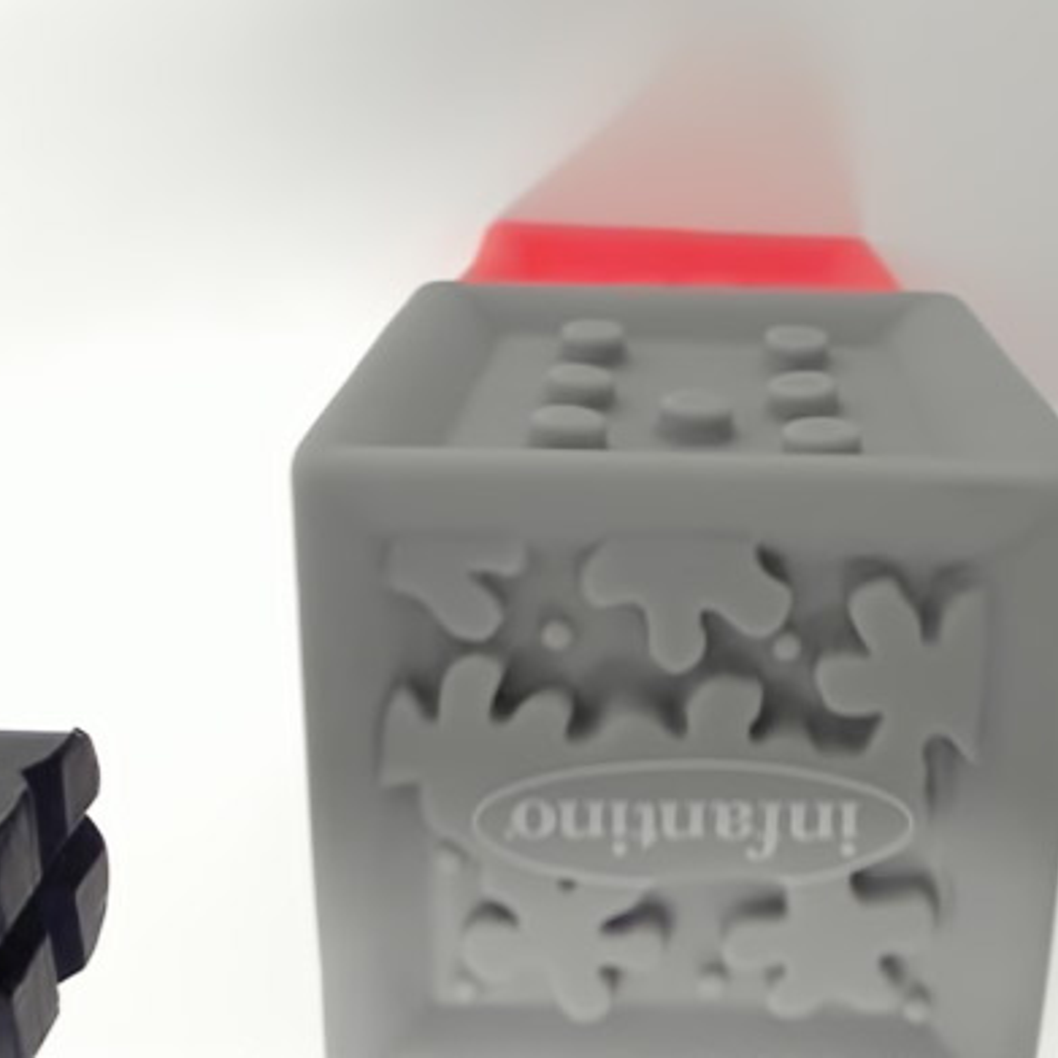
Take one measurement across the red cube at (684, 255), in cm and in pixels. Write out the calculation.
True size ≈ 5.5 cm
Opposite edges: (478, 251), (878, 259)
Apparent size = √((878 - 478)² + (259 - 251)²) = 400 px
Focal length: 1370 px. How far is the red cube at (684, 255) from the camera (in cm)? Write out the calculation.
Distance from the camera = focal length · true size / apparent size = 1370 · 5.5 / 400 = 18.8 cm
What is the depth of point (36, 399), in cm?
20.3
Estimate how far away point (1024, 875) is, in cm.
10.4
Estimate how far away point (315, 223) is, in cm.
19.5
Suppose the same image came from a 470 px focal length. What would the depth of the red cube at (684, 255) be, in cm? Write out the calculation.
Distance from the camera = focal length · true size / apparent size = 470 · 5.5 / 400 = 6.5 cm
